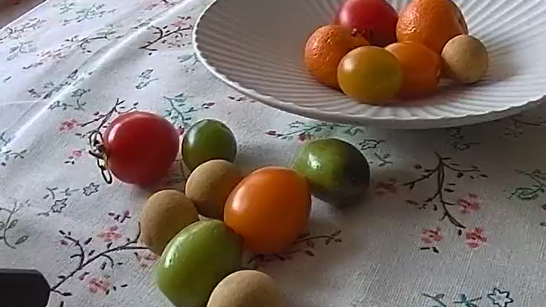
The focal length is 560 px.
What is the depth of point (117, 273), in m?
0.21
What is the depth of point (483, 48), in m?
0.27
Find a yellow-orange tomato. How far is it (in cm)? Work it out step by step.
Position in the image: (266, 209)
Edge pixels: (240, 237), (302, 177)
Size in pixels = sqrt((302 - 240)**2 + (237 - 177)**2) = 86 px
Real size ~ 3.3 cm
Distance = focal length * real size / size in pixels = 560 * 3.3 / 86 = 21.5 cm
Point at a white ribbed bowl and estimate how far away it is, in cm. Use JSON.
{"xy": [249, 38], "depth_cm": 29.6}
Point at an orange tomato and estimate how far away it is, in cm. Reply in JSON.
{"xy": [419, 61], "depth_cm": 27.0}
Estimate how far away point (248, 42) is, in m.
0.29
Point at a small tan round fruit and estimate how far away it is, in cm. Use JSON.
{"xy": [245, 306], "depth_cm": 17.7}
